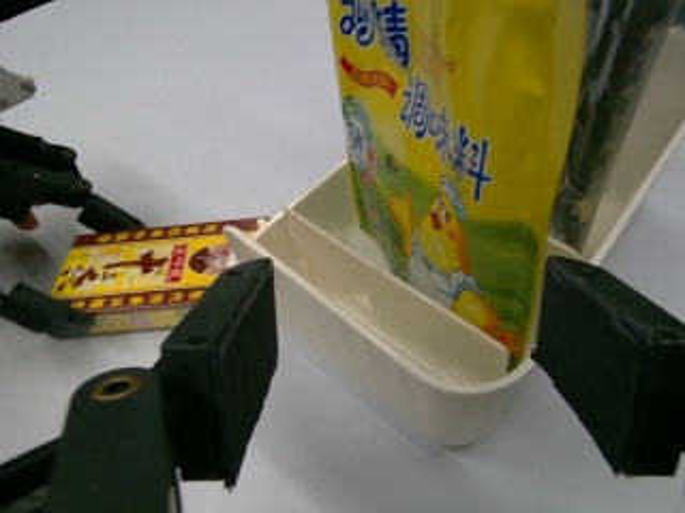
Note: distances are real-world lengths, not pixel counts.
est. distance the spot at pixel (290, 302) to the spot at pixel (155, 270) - 11 cm
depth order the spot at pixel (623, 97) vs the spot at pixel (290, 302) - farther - the spot at pixel (290, 302)
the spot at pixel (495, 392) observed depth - 13 cm
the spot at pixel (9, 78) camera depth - 23 cm
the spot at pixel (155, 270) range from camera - 27 cm
